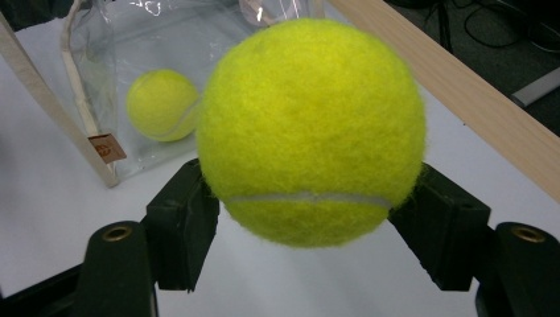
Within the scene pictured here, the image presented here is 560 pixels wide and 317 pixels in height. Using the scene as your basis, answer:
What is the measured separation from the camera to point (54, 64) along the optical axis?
341 millimetres

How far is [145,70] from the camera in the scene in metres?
0.339

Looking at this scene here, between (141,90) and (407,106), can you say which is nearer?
(407,106)

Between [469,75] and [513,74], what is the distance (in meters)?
1.150

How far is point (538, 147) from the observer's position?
1.029 feet

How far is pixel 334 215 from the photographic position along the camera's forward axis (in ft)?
0.208

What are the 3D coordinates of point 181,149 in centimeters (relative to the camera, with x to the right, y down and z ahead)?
(-9.7, -0.9, 28.7)

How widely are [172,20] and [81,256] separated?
12.00 inches

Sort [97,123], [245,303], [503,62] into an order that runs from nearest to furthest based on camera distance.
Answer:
[245,303], [97,123], [503,62]

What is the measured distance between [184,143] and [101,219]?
101 mm

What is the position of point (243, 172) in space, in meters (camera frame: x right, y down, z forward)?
(-0.008, 0.003, 0.063)

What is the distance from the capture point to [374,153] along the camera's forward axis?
6.1 cm

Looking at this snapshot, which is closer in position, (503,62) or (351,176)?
(351,176)

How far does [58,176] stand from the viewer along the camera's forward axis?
272 millimetres

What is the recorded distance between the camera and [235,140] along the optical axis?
62mm

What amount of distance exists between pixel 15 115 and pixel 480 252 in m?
0.413

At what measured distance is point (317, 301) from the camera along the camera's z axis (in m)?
0.223
